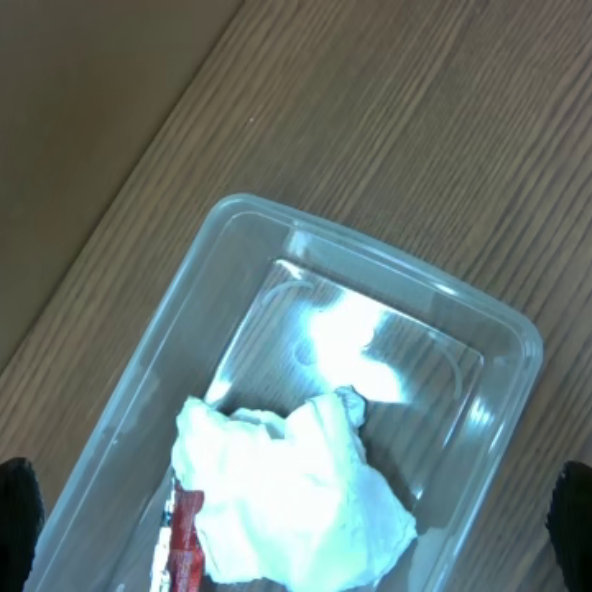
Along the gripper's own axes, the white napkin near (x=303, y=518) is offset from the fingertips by 0.5 cm to the right, 18.0 cm down and 15.9 cm forward.
